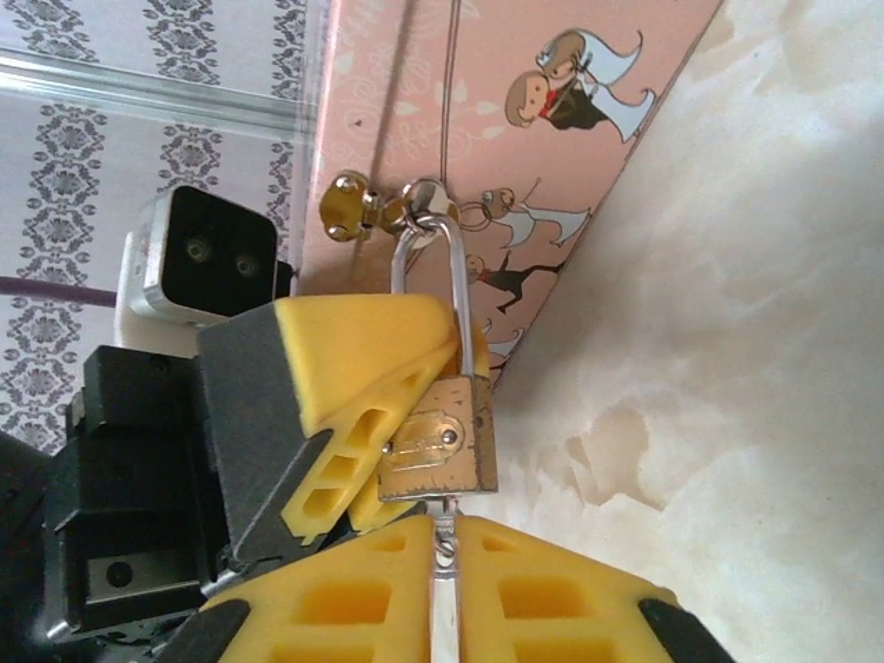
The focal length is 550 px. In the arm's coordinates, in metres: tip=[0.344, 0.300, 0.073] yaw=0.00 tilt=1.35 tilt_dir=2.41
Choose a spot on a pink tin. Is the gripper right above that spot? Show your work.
Pink tin: at (553, 125)
Going straight down, the gripper lands at: (735, 529)
Error right in the picture ≈ -0.011 m
Error up in the picture ≈ 0.097 m
Picture right, in the arm's axes = (cos(yaw), sin(yaw)) = (cos(0.00), sin(0.00)) = (1.000, 0.000)
Picture up, in the arm's axes = (-sin(yaw), cos(yaw)) = (0.000, 1.000)
Move = error right × picture right + error up × picture up = -0.011 × (1.000, 0.000) + 0.097 × (0.000, 1.000) = (-0.011, 0.097) m
New position = tip + move = (0.344, 0.300) + (-0.011, 0.097) = (0.333, 0.397) m
Length of the move = √((-0.011)² + 0.097²) = 0.098 m
Lined up (within 0.02 m)? 0.098 ≥ 0.02, so no
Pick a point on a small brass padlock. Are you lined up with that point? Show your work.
Small brass padlock: at (439, 439)
Going straight down, the gripper lands at: (735, 529)
Error right in the picture ≈ -0.021 m
Error up in the picture ≈ 0.019 m
Picture right, in the arm's axes = (cos(yaw), sin(yaw)) = (cos(0.00), sin(0.00)) = (1.000, 0.000)
Picture up, in the arm's axes = (-sin(yaw), cos(yaw)) = (0.000, 1.000)
Move = error right × picture right + error up × picture up = -0.021 × (1.000, 0.000) + 0.019 × (0.000, 1.000) = (-0.021, 0.019) m
New position = tip + move = (0.344, 0.300) + (-0.021, 0.019) = (0.323, 0.319) m
Length of the move = √((-0.021)² + 0.019²) = 0.028 m
Lined up (within 0.02 m)? 0.028 ≥ 0.02, so no
